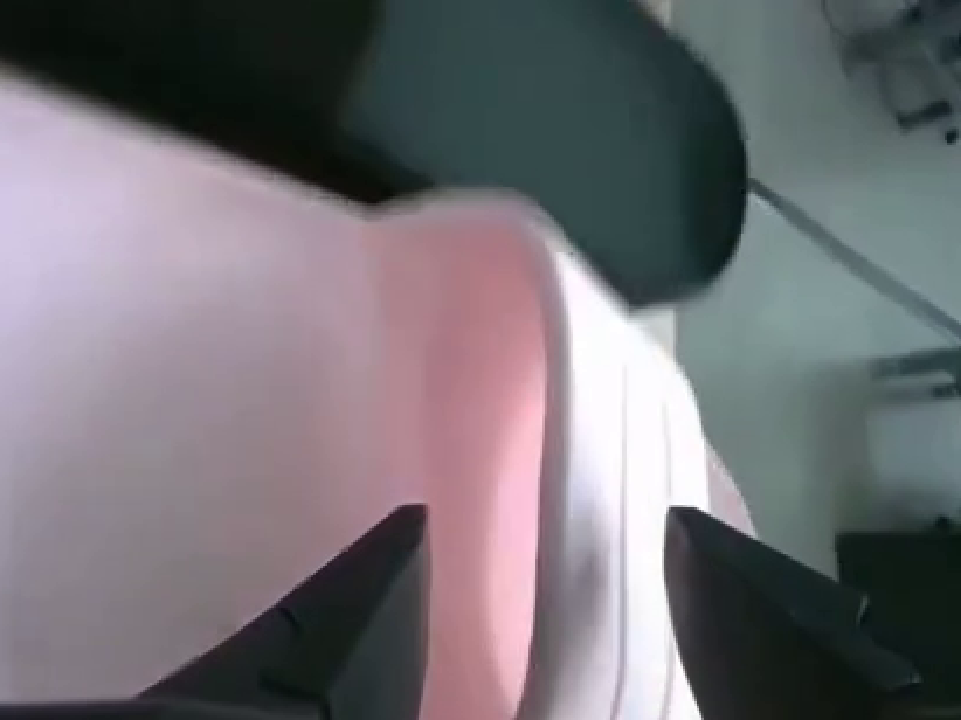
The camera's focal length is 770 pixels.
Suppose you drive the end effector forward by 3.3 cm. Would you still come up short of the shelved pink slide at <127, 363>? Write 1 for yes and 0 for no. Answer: 0
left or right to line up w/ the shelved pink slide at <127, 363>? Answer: Left.
